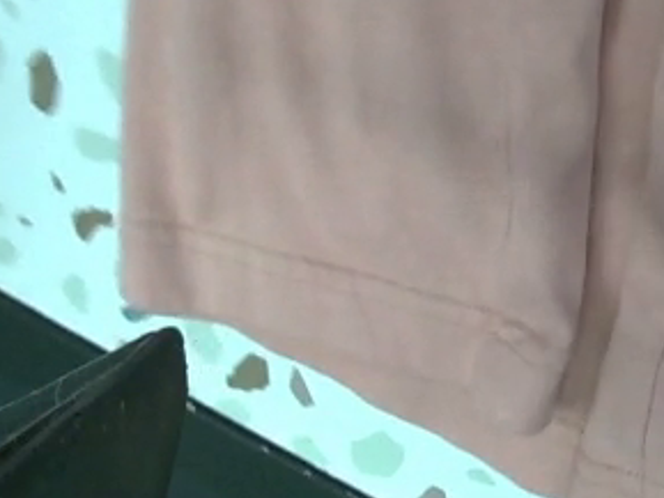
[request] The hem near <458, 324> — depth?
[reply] 25.0 cm
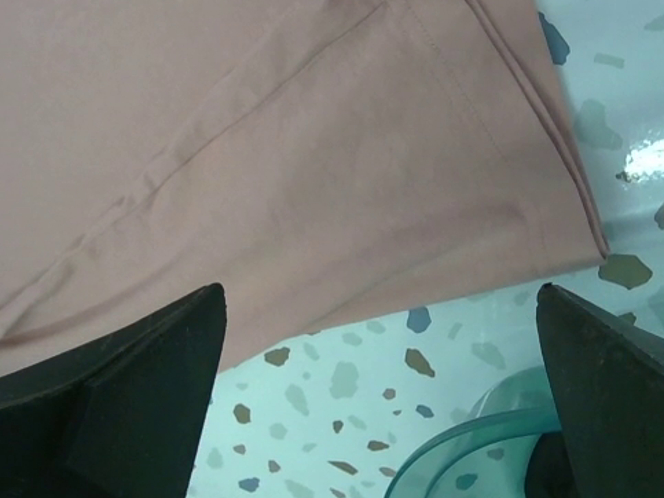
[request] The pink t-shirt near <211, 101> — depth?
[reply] 25.6 cm
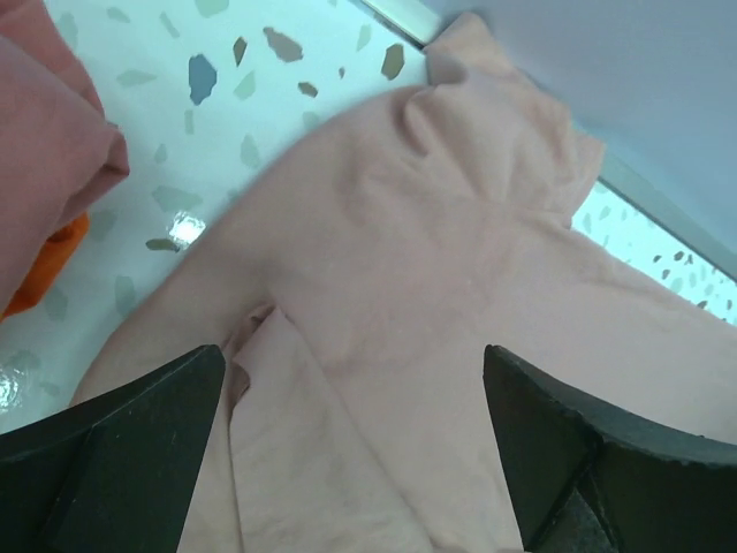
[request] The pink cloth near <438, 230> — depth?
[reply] 27.3 cm
